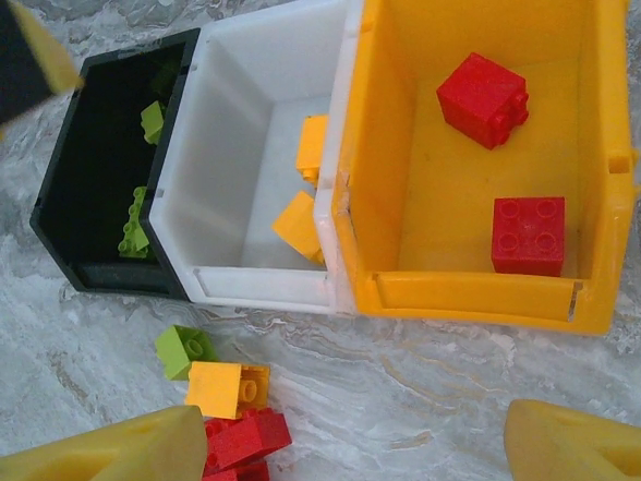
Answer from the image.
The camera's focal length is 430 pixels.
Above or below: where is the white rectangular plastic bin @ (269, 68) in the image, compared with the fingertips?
above
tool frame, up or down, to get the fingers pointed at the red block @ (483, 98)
up
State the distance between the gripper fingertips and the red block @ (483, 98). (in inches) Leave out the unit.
8.0
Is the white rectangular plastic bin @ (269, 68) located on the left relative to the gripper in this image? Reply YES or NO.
YES
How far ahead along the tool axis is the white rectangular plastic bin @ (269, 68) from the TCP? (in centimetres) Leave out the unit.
26.0
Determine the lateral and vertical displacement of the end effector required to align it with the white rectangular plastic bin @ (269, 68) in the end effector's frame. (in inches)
left 2.2, then up 2.7
